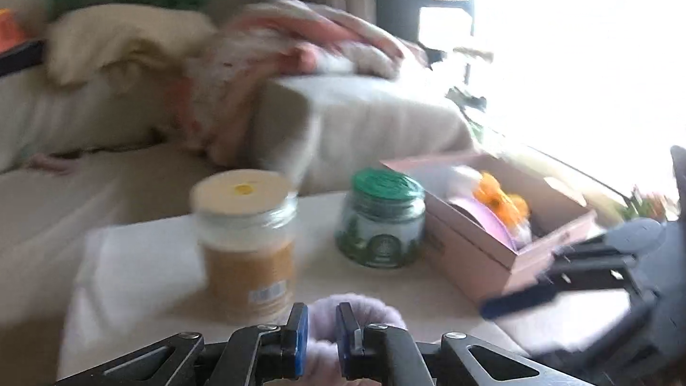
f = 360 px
### Using clock directions with 12 straight ahead, is the pink cardboard box seen at (500, 243) nearer 9 o'clock or 3 o'clock for someone in front of the camera facing it?
A) 9 o'clock
B) 3 o'clock
A

### From which side of the photo should a sideways-moving cover start so that the green-lidded jar seen at (383, 220) stays visible longer than the wooden lid seen at (244, 191), left or right?
A) left
B) right
A

### With the camera looking straight north, which compass direction, east or west, leads from the wooden lid seen at (244, 191) toward the green-lidded jar seen at (383, 220)?
A) east
B) west
A

